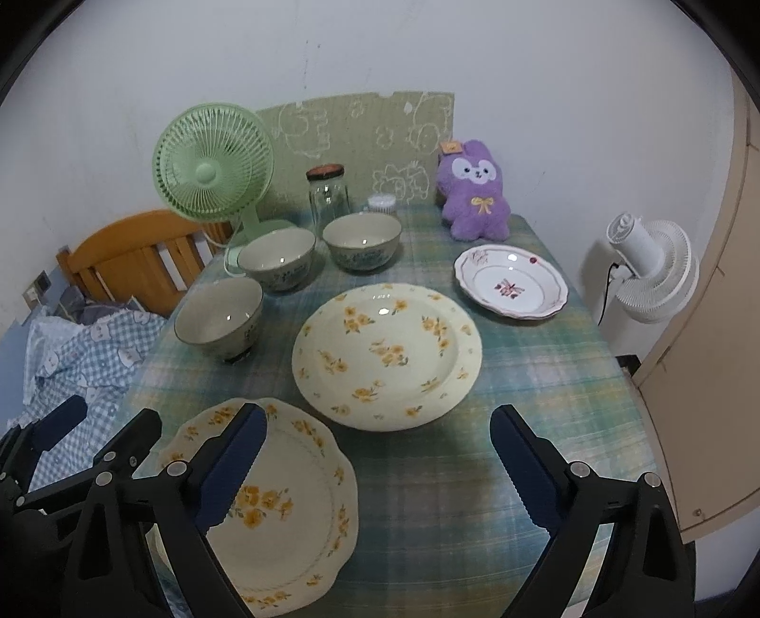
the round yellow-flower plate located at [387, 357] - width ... 8.0 inches
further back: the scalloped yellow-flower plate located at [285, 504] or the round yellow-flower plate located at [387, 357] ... the round yellow-flower plate
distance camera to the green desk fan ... 13.5 inches
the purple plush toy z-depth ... 18.9 inches
